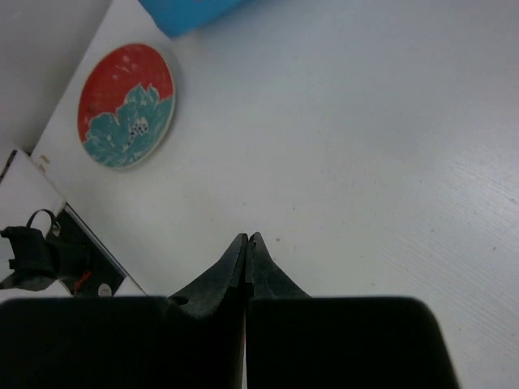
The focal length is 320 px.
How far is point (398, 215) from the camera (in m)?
0.370
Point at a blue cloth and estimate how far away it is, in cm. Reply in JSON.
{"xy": [175, 16], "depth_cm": 42.3}
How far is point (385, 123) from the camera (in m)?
0.383
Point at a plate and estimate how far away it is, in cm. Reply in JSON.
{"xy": [126, 103], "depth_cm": 54.4}
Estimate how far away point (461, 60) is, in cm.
35.9
